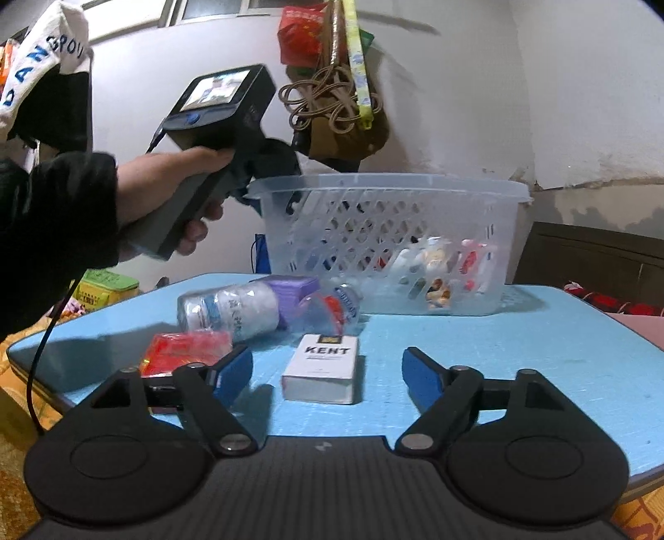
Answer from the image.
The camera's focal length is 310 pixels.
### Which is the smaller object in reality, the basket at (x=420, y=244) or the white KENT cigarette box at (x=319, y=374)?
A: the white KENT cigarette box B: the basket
A

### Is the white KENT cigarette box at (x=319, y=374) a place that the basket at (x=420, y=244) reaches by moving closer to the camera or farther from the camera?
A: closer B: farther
A

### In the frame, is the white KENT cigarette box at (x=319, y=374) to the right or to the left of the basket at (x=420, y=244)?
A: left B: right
A

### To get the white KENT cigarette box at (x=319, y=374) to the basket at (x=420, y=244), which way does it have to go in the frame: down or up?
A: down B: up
B

